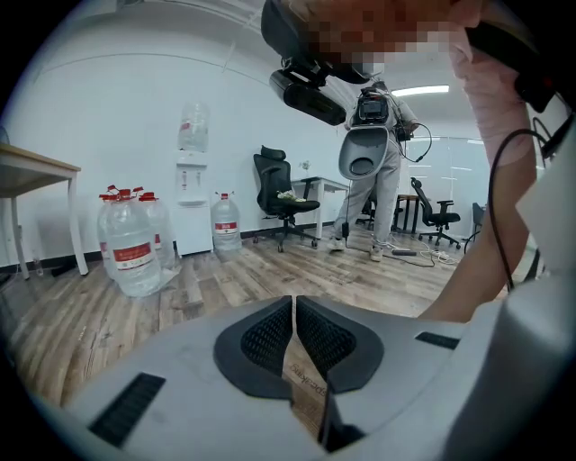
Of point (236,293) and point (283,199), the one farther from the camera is point (283,199).
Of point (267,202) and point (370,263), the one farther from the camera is point (267,202).
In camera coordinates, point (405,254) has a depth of 1.055 m.
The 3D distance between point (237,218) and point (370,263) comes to 1.204 m.
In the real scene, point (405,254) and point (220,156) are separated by 2.054 m, point to point.
